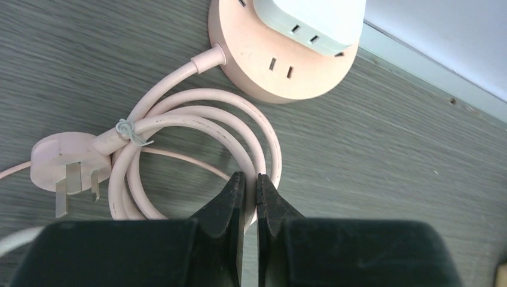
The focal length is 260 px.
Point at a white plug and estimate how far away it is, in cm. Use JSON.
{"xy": [321, 23], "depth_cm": 14.1}
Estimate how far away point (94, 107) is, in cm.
15.5
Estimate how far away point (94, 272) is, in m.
0.030
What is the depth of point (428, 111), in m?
0.247
